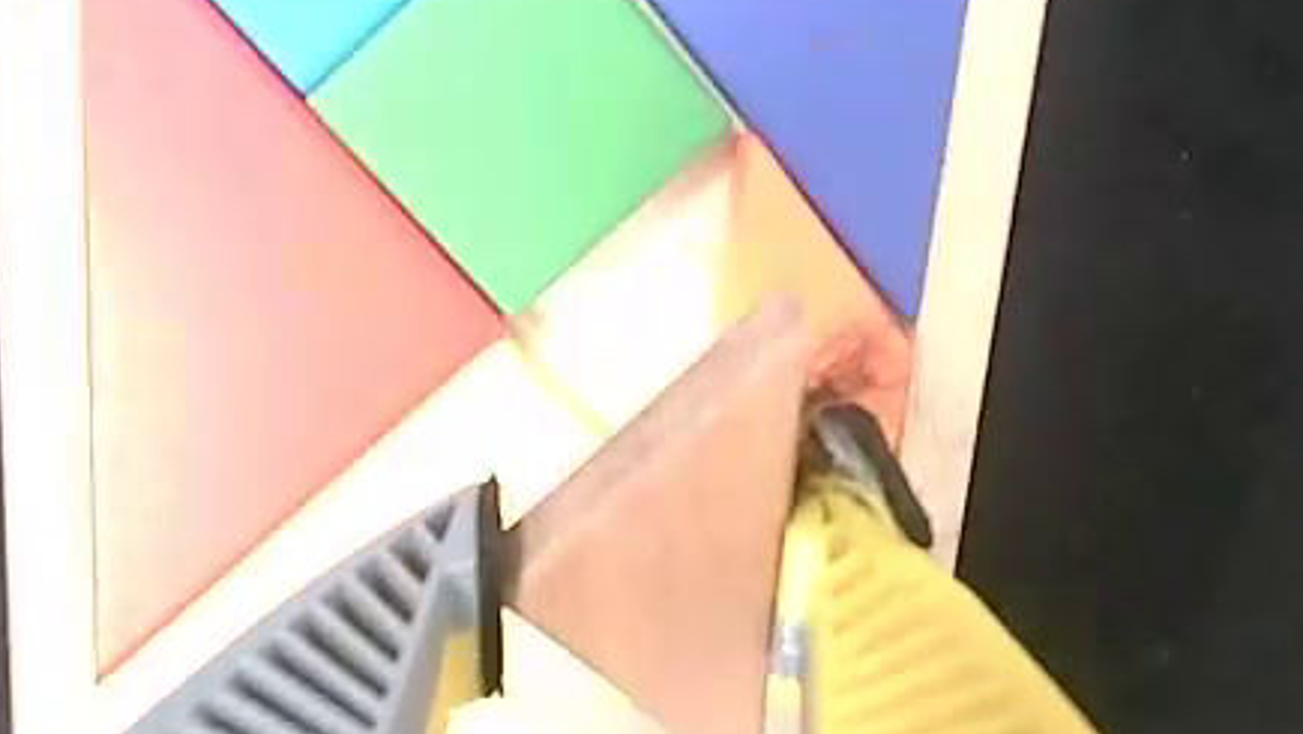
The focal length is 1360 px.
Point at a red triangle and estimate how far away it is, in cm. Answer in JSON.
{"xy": [280, 316], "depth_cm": 16.2}
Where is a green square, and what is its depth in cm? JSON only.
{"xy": [519, 106], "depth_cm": 15.8}
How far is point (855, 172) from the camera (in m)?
0.16
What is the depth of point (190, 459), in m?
0.17
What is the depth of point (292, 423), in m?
0.17
